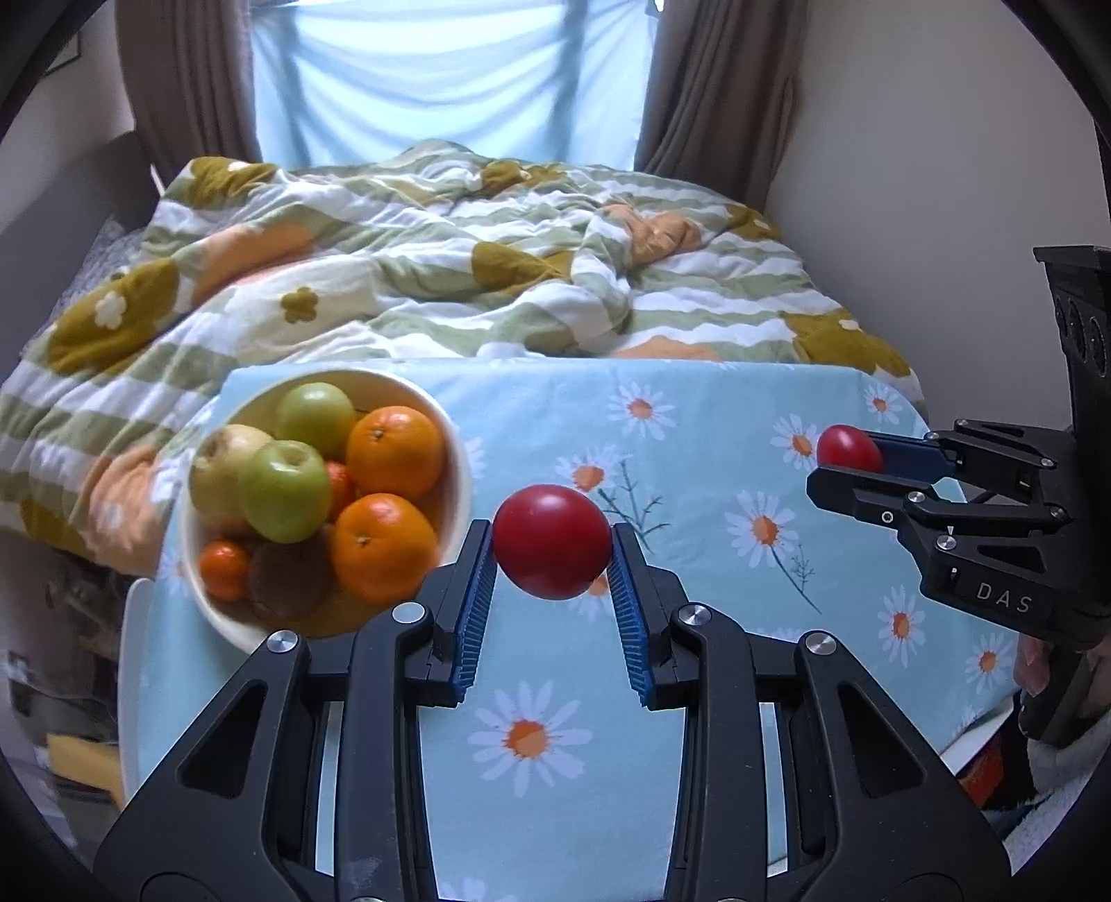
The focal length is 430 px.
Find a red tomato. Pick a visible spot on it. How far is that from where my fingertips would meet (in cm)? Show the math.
Where the fingertips would meet: at (551, 536), depth ≈ 13.1 cm
Red tomato: at (553, 543), depth ≈ 10.4 cm
Forward = object depth − fingertip depth = 10.4 − 13.1 = -2.7 cm
Right of the fingertips ≈ 0.1 cm
Down from the fingertips ≈ -0.5 cm
Straight-line distance = √(forward² + right² + down²) = √((-2.7)² + 0.1² + (-0.5)²) = 2.7 cm
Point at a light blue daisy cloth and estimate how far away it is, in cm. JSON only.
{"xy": [549, 778], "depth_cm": 16.9}
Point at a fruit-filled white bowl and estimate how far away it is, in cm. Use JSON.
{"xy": [445, 505], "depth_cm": 24.1}
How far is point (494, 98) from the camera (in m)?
1.08
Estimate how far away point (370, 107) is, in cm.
101.6
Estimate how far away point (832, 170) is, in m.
0.82
